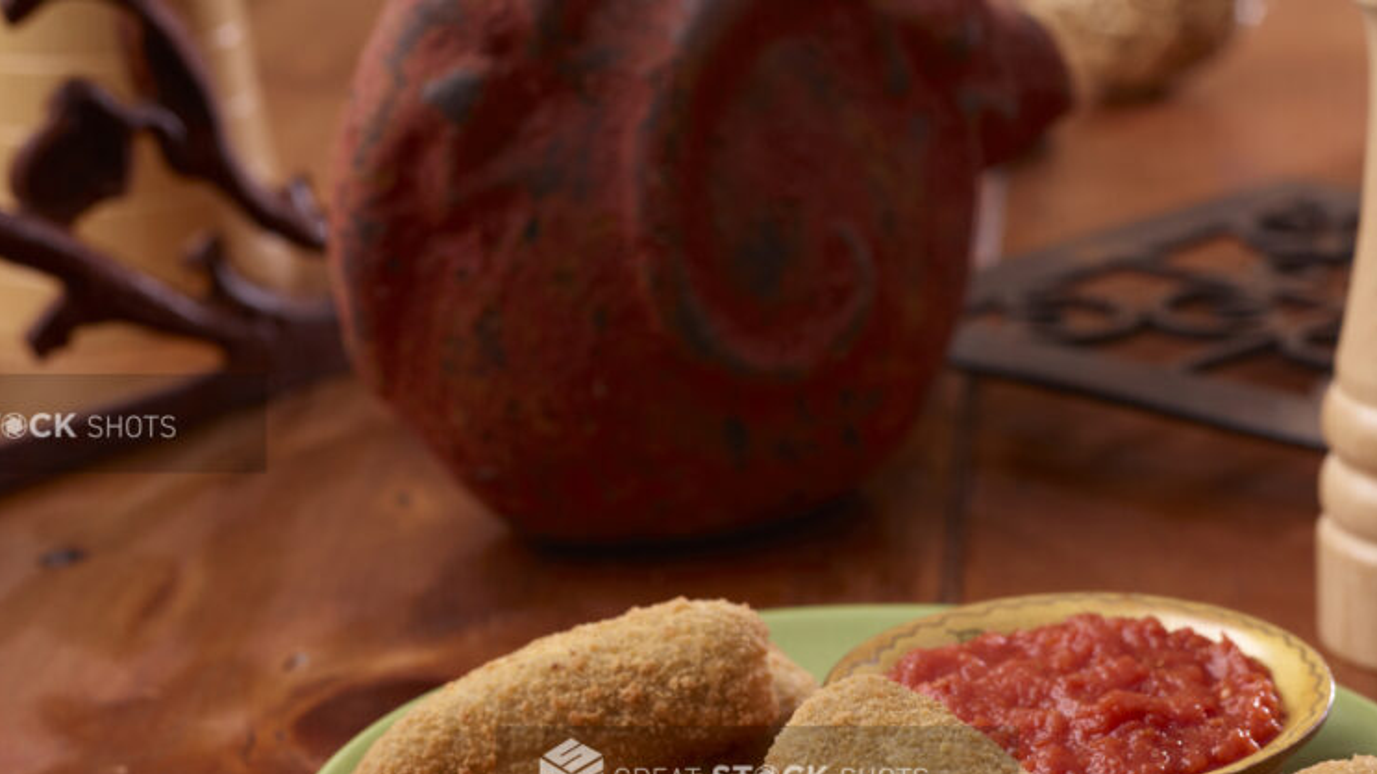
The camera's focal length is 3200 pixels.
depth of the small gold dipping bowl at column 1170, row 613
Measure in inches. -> 25.4 inches
